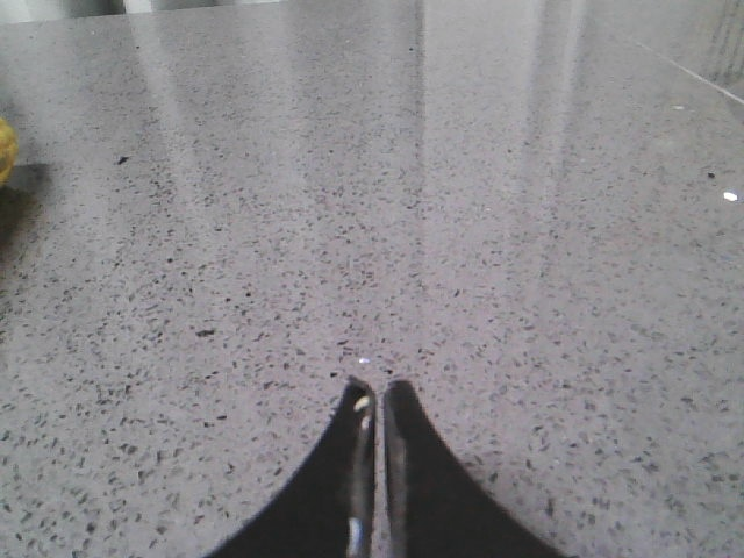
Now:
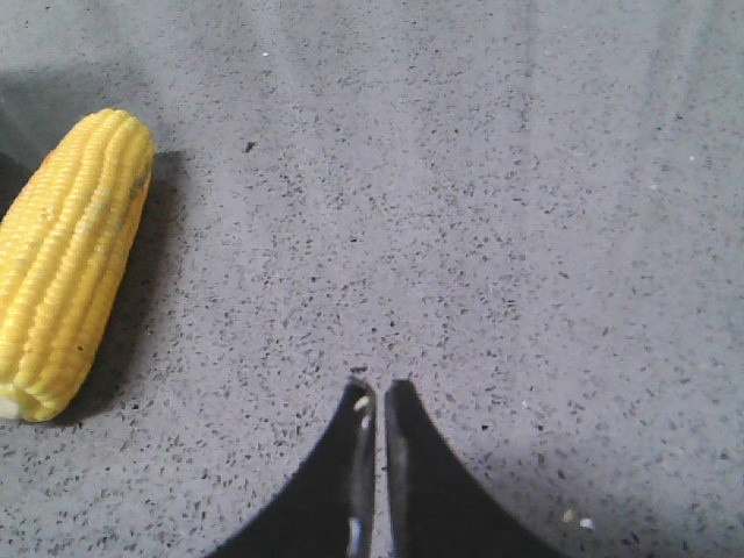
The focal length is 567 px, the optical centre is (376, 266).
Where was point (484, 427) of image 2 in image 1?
[332, 374]
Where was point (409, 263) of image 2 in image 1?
[273, 246]
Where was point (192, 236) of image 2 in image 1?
[44, 228]
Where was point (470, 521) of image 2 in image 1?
on the gripper
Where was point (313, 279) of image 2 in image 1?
[169, 260]
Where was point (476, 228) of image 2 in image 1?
[341, 219]
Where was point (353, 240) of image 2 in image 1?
[218, 229]
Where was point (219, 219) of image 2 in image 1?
[76, 214]
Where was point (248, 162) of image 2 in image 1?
[118, 171]
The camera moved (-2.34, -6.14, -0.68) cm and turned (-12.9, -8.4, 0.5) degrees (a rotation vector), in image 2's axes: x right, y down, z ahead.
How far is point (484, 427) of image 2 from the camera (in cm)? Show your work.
Same point in image 1: (332, 374)
Lens distortion: small
Without the rotation = (332, 374) rotated by (12.9, 8.4, -0.5) degrees = (416, 245)
Shift in y = 245 - 427 = -182 px
Pixels from centre = 245 - 266 = -21 px
Depth = (focal length * move down - pixels from centre * move ahead) / shift = (567 * (-6.14) - (-21) * (-0.68)) / (-182) = (-3481.38 - 14.28) / (-182) = -3495.66 / (-182) = 19.2 cm
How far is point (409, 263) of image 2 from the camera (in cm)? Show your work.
Same point in image 1: (273, 246)
Lens distortion: small
Without the rotation = (273, 246) rotated by (12.9, 8.4, -0.5) degrees = (355, 117)
Shift in y = 117 - 263 = -146 px
Pixels from centre = 117 - 266 = -149 px
Depth = (focal length * move down - pixels from centre * move ahead) / shift = (567 * (-6.14) - (-149) * (-0.68)) / (-146) = (-3481.38 - 101.32) / (-146) = -3582.7 / (-146) = 24.5 cm
